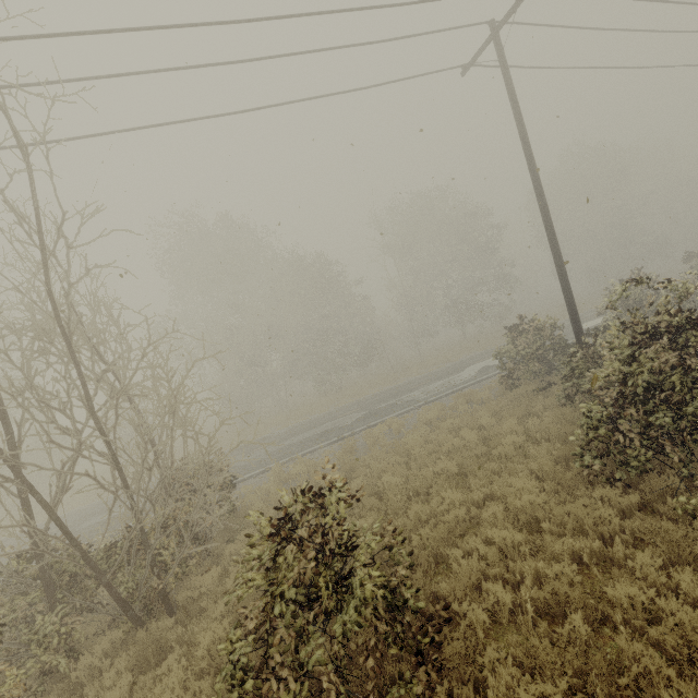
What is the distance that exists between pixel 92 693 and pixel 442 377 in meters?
19.3

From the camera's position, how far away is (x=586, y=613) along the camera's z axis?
460cm

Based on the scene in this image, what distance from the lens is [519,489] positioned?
25.0ft

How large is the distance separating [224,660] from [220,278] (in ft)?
89.0

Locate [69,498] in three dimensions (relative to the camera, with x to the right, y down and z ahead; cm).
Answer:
(-1841, 987, 2297)

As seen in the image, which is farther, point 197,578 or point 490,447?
point 490,447

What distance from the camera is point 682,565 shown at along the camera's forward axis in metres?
5.14

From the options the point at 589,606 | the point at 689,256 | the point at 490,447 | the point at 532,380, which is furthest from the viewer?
the point at 689,256

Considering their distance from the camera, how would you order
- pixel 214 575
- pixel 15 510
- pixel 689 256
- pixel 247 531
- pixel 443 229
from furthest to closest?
pixel 443 229
pixel 15 510
pixel 689 256
pixel 247 531
pixel 214 575

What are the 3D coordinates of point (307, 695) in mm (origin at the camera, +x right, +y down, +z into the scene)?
(-504, 4155, 4188)

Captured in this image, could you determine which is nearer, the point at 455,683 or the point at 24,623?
the point at 455,683

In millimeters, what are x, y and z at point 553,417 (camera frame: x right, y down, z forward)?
(6052, 2017, 10328)

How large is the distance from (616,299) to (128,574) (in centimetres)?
1106

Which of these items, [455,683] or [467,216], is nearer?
[455,683]

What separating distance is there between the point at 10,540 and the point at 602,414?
24758 mm

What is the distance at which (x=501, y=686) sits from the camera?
3.99 metres

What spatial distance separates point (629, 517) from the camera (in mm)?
6340

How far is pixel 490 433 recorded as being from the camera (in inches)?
436

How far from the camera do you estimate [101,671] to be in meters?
6.66

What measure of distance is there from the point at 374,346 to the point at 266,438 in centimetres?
1258

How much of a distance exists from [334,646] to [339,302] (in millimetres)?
29308
